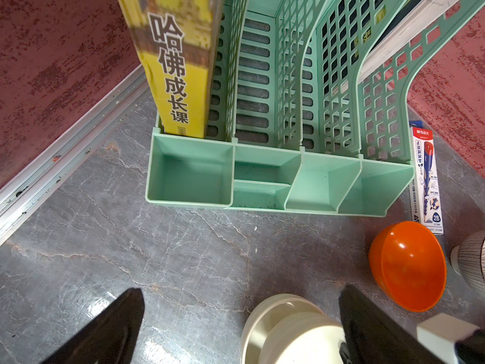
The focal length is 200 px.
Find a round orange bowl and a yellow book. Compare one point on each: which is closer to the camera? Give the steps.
Round orange bowl: pixel (405, 255), depth ~ 33.6 cm
Yellow book: pixel (174, 28), depth ~ 9.5 cm
Compare the depths: 9.5 < 33.6
Closer: yellow book
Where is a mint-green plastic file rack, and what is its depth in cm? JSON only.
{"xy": [294, 170], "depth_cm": 24.9}
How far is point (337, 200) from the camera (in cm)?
28.7
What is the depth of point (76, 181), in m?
0.261
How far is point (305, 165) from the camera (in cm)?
28.3
